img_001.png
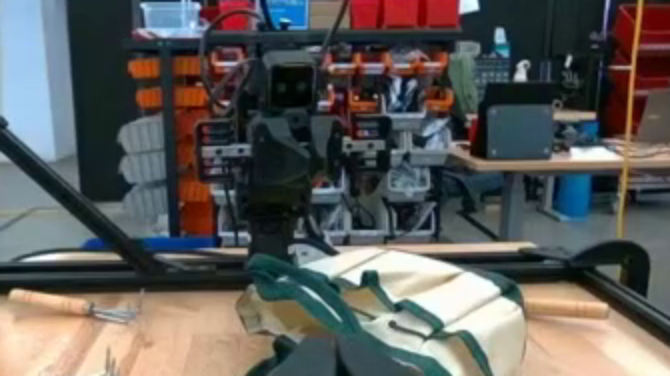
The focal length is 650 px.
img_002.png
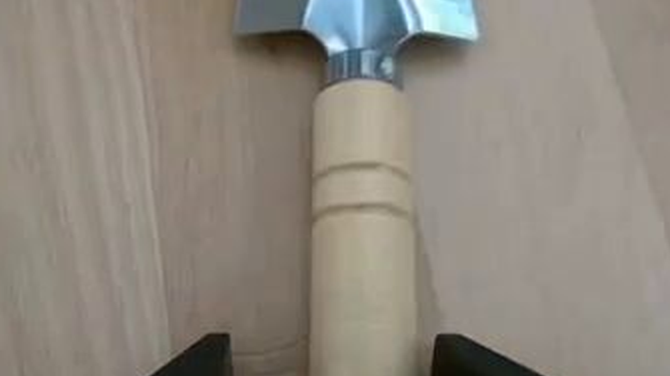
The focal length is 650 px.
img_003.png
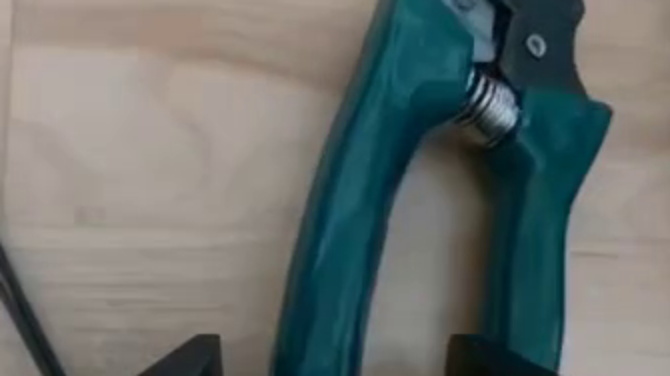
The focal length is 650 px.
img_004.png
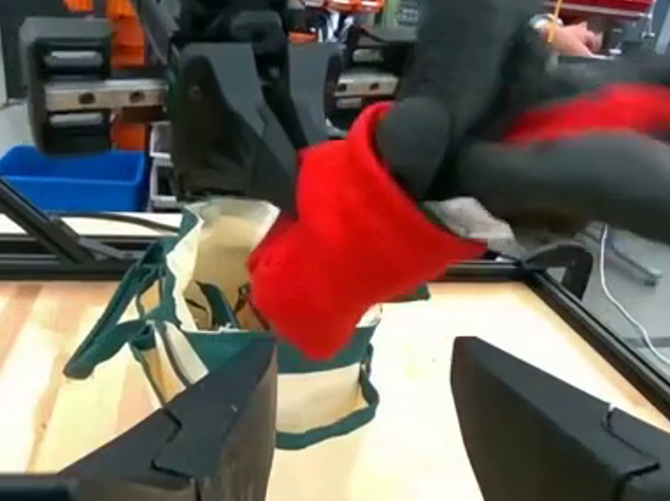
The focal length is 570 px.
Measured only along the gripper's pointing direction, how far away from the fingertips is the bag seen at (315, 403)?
around 0.123 m

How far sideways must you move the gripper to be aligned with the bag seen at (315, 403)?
0.008 m left

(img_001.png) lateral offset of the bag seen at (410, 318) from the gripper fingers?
0.095 m right

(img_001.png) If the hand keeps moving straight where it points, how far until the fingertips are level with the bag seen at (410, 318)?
around 0.335 m

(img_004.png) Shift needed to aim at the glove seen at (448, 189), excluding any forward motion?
0.030 m right; 0.018 m up

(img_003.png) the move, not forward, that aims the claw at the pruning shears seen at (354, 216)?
0.003 m right; 0.024 m up

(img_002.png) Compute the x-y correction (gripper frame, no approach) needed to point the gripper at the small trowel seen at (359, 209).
0.005 m right; 0.024 m up

